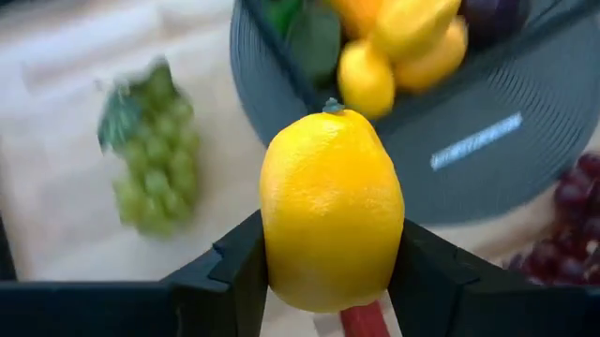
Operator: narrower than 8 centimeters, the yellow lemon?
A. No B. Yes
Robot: B
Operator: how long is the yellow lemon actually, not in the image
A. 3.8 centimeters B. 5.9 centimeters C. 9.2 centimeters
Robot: B
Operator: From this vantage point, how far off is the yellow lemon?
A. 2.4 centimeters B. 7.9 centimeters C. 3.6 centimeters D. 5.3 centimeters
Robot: B
